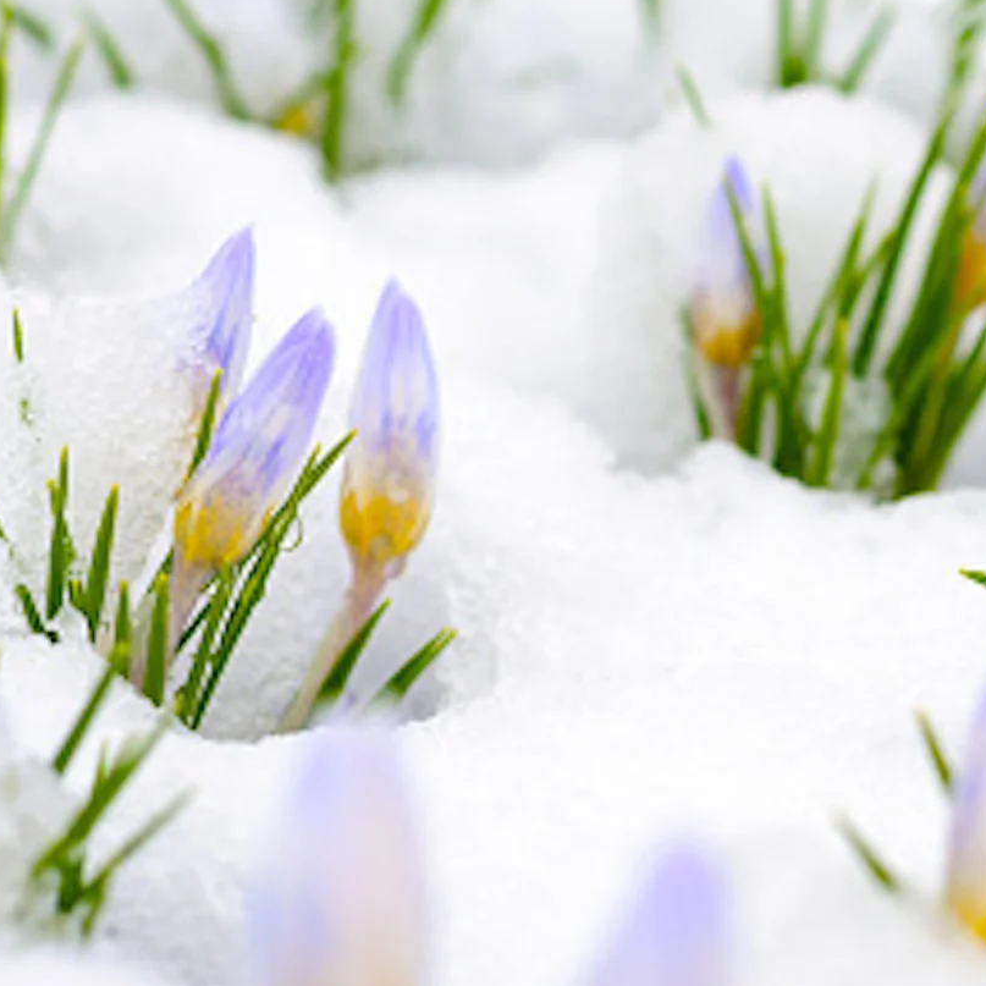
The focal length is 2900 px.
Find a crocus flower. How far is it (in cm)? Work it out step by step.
Position in the image: (381, 474)
Endpoints: (302, 723), (405, 291)
Apparent size = sqrt((405 - 302)^2 + (723 - 291)^2) = 444 px
True size: about 5.9 cm
Distance = focal length * true size / apparent size = 2900 * 5.9 / 444 = 38.5 cm
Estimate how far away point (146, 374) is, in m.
0.40
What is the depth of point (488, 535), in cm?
43.1
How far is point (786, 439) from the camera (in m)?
0.45
